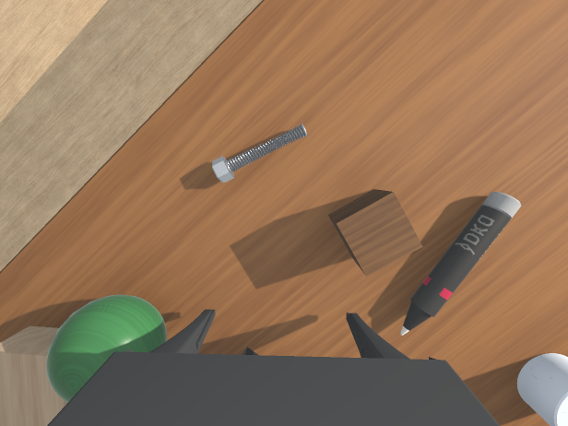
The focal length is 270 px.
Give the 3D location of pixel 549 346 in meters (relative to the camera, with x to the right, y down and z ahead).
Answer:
(0.170, 0.086, 0.176)

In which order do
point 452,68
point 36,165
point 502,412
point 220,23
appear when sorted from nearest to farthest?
point 452,68
point 502,412
point 220,23
point 36,165

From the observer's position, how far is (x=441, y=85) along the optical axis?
157mm

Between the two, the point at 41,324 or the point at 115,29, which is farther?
the point at 115,29

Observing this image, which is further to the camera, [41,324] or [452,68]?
[41,324]

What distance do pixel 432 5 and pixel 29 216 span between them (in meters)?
1.243

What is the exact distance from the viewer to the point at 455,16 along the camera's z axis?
152 millimetres

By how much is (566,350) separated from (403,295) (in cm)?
11.1

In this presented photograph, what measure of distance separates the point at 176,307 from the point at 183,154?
100mm

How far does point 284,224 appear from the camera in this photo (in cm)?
17.0

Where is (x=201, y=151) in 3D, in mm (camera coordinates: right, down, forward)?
(-51, -37, 166)

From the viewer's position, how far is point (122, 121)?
878mm

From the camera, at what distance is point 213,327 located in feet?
0.592

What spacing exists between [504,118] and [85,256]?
272 millimetres

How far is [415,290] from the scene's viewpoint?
0.569 feet

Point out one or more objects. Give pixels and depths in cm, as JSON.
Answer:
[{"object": "ball", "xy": [100, 339], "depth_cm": 13.0}, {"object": "block", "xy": [22, 382], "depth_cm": 15.9}, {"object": "bolt", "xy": [228, 167], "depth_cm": 15.7}, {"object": "cylinder", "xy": [551, 390], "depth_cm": 15.8}, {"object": "marker", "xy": [460, 258], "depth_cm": 15.5}, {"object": "cube", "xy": [375, 230], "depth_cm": 13.7}]

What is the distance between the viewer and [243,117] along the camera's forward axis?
0.163 metres

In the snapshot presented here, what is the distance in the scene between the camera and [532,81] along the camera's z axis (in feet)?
0.511
